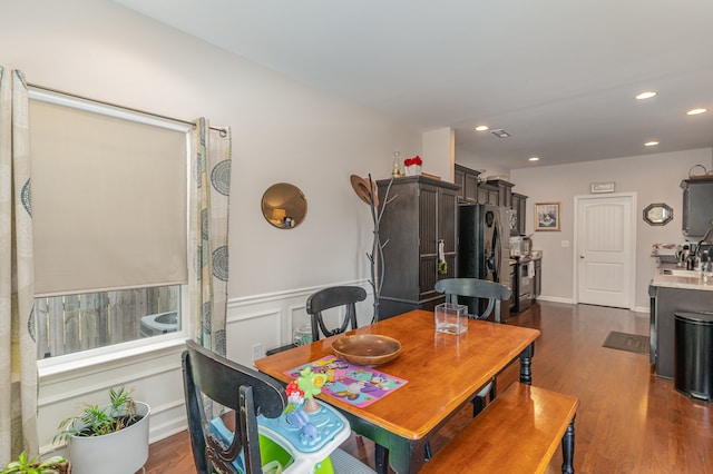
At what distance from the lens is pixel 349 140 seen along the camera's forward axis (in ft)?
11.7

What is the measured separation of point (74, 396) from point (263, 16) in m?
2.43

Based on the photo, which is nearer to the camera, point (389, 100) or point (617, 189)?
point (389, 100)

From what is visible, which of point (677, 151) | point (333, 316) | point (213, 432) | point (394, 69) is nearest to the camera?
point (213, 432)

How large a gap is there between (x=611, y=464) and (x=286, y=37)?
10.8 feet

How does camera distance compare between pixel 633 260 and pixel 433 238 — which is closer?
pixel 433 238

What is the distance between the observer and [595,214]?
6.39m

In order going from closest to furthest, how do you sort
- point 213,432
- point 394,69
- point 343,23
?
point 213,432 < point 343,23 < point 394,69

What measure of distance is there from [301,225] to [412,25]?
173 cm

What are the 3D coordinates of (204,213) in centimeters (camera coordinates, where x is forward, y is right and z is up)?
(230, -99, 16)

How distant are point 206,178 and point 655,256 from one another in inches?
263

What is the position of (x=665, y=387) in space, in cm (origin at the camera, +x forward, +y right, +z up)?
(308, 269, -131)

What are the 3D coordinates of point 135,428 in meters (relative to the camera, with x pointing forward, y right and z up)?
(1.88, -1.17, -1.02)

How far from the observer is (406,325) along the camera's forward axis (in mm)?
2205

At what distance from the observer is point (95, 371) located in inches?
78.8

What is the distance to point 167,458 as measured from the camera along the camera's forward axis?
211 centimetres

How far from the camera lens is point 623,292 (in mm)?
6145

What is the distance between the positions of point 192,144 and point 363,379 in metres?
1.89

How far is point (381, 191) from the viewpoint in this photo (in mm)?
3811

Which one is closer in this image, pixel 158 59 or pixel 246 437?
pixel 246 437

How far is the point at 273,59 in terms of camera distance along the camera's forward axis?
2.67m

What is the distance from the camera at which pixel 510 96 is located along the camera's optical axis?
3316 mm

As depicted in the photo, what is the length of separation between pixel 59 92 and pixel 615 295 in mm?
7716
